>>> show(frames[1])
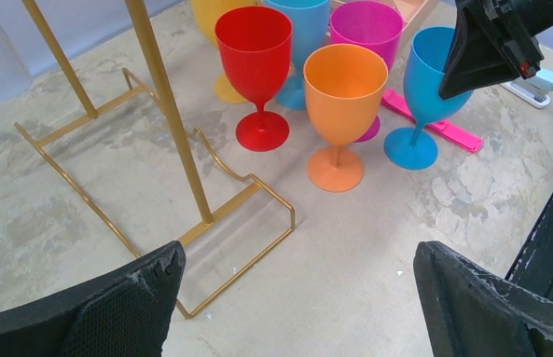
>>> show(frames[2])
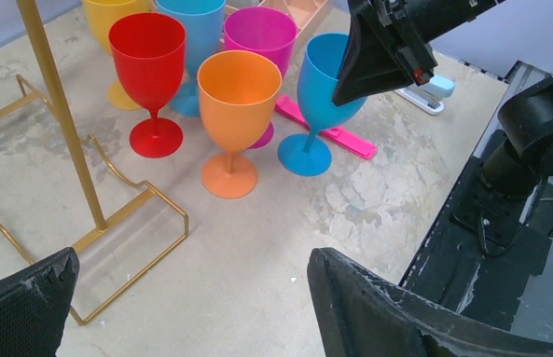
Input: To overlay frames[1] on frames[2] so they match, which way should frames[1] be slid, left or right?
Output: Left.
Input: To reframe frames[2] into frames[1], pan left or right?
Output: Left.
